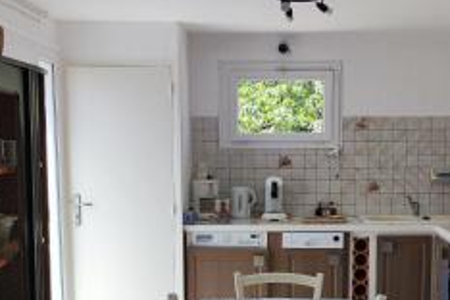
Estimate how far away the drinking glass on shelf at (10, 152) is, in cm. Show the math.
Edge pixels: (9, 140), (9, 168)
Actual span ~ 11.2 cm
Span in pixels = 168 - 140 = 28 px
Focal length ~ 690 px
Depth = focal length * actual span / span in pixels = 690 * 11.2 / 28 = 276.0 cm
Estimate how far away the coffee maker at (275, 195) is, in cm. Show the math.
Edge pixels: (274, 175), (274, 221)
Actual span ~ 33.7 cm
Span in pixels = 221 - 175 = 46 px
Depth = focal length * actual span / span in pixels = 690 * 33.7 / 46 = 505.5 cm
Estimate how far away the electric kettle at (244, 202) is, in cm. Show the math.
Edge pixels: (244, 185), (244, 219)
Actual span ~ 24.5 cm
Span in pixels = 219 - 185 = 34 px
Depth = focal length * actual span / span in pixels = 690 * 24.5 / 34 = 497.2 cm
